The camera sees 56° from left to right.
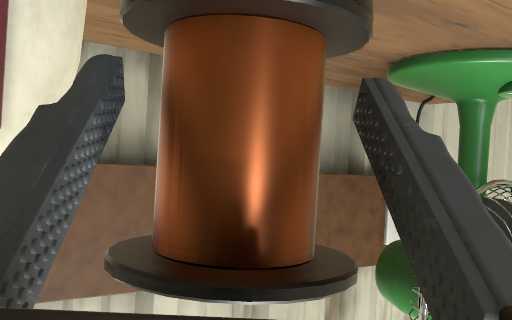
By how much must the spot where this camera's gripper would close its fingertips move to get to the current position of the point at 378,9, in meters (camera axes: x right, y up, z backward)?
(0.102, 0.095, -0.212)

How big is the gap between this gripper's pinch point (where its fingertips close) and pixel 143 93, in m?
0.491

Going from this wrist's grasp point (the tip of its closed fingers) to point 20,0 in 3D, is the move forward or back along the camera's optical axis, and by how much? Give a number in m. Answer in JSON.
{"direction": "forward", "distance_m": 0.054}

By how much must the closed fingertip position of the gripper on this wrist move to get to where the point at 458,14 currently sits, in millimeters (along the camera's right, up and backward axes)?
(165, 91, -212)

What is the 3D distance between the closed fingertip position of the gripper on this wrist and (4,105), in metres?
0.128

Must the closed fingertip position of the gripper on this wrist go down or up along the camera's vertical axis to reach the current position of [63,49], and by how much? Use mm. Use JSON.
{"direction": "up", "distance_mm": 34}

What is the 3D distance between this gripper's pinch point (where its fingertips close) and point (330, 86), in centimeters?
67.3

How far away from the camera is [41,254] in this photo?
0.314ft

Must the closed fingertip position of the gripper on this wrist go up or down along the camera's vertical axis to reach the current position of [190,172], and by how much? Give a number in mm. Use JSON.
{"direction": "down", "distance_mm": 28}

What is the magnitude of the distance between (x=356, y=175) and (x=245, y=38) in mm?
702

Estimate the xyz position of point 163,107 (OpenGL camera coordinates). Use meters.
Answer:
(-0.028, 0.016, -0.143)

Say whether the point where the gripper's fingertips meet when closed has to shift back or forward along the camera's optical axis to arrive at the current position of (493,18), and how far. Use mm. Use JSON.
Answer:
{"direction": "forward", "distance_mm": 217}

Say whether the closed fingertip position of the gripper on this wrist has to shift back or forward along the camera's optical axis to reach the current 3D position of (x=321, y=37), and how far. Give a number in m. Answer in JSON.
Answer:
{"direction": "back", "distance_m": 0.024}

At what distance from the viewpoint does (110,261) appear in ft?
0.440

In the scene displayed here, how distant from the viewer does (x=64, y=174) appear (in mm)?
106

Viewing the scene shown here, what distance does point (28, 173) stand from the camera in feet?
0.329

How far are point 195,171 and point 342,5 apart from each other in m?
0.059

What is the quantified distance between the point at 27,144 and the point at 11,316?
0.191ft

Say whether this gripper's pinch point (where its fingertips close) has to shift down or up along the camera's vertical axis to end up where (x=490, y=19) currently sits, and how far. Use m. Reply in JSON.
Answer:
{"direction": "up", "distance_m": 0.089}

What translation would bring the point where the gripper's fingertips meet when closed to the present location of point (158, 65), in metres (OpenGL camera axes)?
(-0.124, 0.100, -0.463)
